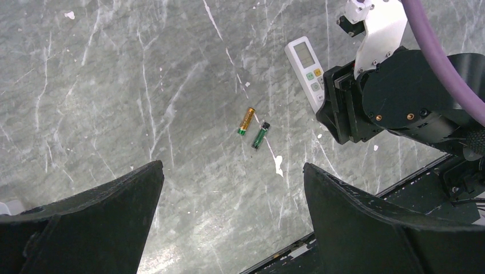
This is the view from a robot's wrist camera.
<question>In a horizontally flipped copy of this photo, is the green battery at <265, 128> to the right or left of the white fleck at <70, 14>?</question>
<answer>left</answer>
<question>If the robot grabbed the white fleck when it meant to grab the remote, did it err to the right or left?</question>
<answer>left</answer>
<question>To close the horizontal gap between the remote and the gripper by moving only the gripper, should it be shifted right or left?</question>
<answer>right</answer>
